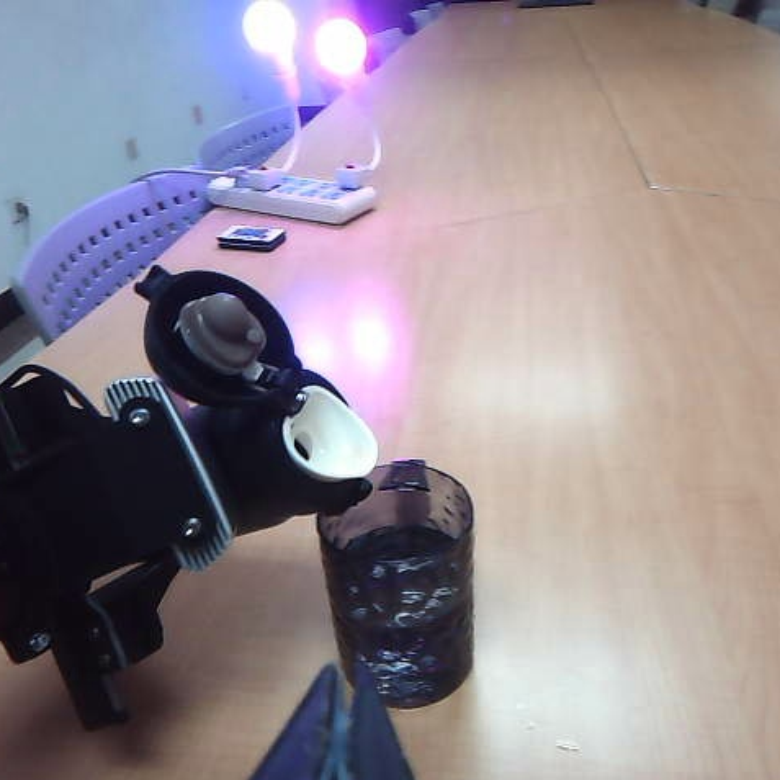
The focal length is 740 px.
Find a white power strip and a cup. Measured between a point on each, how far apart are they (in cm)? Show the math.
White power strip: pixel (298, 197), depth ~ 112.6 cm
Cup: pixel (425, 633), depth ~ 35.8 cm
Difference across the image ~ 44.5 cm
Depth difference = 112.6 - 35.8 = 76.8 cm
Distance = sqrt(difference across the image**2 + depth difference**2) = sqrt(44.5**2 + 76.8**2) = 88.8 cm
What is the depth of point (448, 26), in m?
3.835
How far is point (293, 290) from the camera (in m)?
0.889
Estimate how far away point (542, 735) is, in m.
0.358
